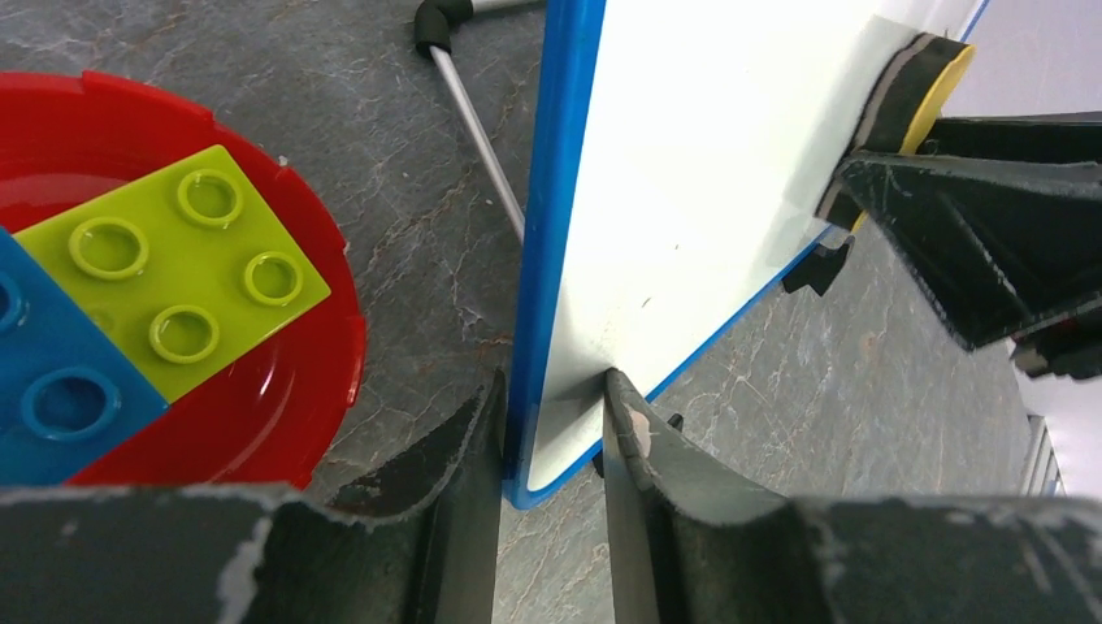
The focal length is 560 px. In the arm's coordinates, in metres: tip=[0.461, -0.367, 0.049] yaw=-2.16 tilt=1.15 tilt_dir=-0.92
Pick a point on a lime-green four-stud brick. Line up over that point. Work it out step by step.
Lime-green four-stud brick: at (176, 280)
Where the gripper would land: (484, 387)
Offset right in the picture ~ -0.085 m
Offset up in the picture ~ 0.014 m
Picture right, in the arm's axes = (cos(yaw), sin(yaw)) = (cos(-2.16), sin(-2.16)) = (-0.556, -0.831)
Picture up, in the arm's axes = (-sin(yaw), cos(yaw)) = (0.831, -0.556)
Move = offset right * picture right + offset up * picture up = -0.085 * (-0.556, -0.831) + 0.014 * (0.831, -0.556) = (0.059, 0.063) m
New position = tip + move = (0.461, -0.367) + (0.059, 0.063) = (0.520, -0.304) m
Length of the move = sqrt(0.059**2 + 0.063**2) = 0.086 m
Lined up to begin with (within 0.02 m)? 0.086 >= 0.02, so no
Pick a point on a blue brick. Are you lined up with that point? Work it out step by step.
Blue brick: at (52, 390)
Where the gripper would land: (484, 387)
Offset right in the picture ~ -0.097 m
Offset up in the picture ~ -0.003 m
Picture right, in the arm's axes = (cos(yaw), sin(yaw)) = (cos(-2.16), sin(-2.16)) = (-0.556, -0.831)
Picture up, in the arm's axes = (-sin(yaw), cos(yaw)) = (0.831, -0.556)
Move = offset right * picture right + offset up * picture up = -0.097 * (-0.556, -0.831) + (-0.003) * (0.831, -0.556) = (0.051, 0.082) m
New position = tip + move = (0.461, -0.367) + (0.051, 0.082) = (0.512, -0.285) m
Length of the move = sqrt(0.051**2 + 0.082**2) = 0.097 m
Lined up (within 0.02 m)? 0.097 >= 0.02, so no
